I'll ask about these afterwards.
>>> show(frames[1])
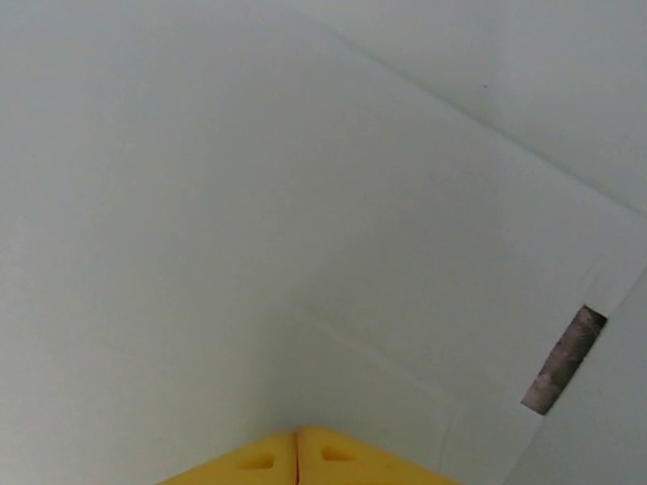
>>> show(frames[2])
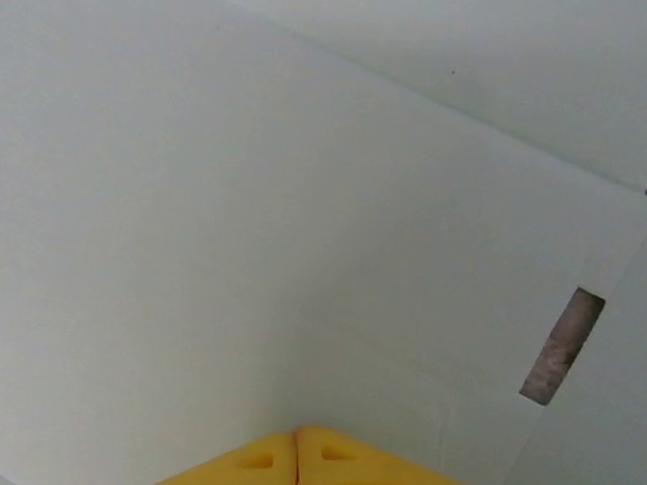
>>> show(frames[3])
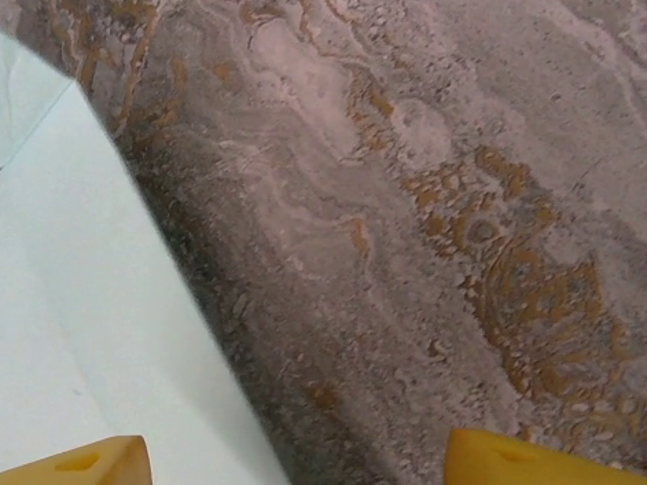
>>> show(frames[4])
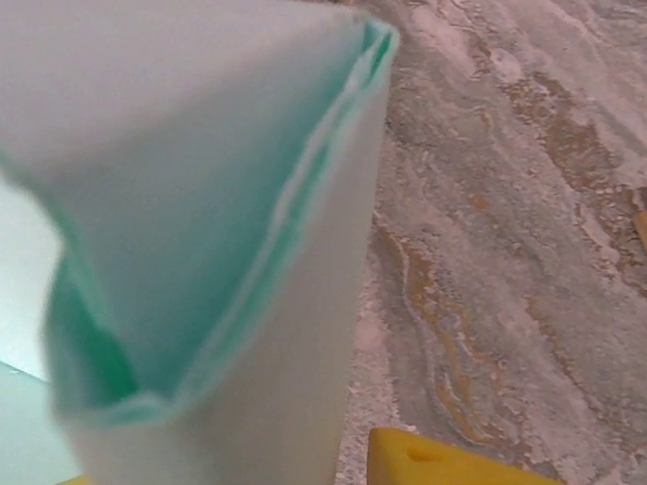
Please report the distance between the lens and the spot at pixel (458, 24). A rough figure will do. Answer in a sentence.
I'd say 0.25 meters.
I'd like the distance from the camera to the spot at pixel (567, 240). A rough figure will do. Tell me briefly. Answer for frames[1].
Roughly 0.09 meters from the viewpoint.
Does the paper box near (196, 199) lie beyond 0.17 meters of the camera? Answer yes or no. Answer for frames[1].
no
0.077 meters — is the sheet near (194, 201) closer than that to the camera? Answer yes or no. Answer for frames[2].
no
